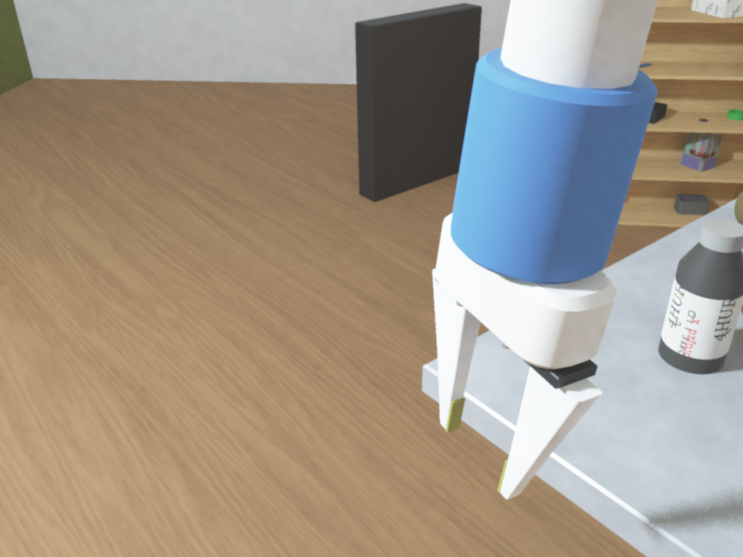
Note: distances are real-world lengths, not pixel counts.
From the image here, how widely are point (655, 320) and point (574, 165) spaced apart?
431 millimetres

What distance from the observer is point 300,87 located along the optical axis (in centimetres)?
356.4

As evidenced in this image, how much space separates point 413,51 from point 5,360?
4.735 ft

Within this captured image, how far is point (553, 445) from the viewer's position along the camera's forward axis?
31.4cm

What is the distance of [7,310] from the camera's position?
1842 mm

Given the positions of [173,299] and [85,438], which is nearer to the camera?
[85,438]

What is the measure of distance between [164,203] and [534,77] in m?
2.285

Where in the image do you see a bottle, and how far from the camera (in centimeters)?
(705, 300), 53.5 centimeters

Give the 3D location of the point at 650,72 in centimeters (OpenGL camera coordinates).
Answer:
(78.3, 57.9, -200.5)

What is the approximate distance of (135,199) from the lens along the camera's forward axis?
95.70 inches

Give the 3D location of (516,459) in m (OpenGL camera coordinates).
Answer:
(0.068, -0.084, -0.333)

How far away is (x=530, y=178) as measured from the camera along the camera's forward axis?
0.254m

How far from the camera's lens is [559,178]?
252 millimetres

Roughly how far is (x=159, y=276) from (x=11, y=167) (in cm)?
113.4

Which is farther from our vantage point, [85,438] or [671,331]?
[85,438]

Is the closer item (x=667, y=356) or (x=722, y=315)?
(x=722, y=315)

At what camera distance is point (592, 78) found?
0.792 ft

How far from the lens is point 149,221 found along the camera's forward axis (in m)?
2.280
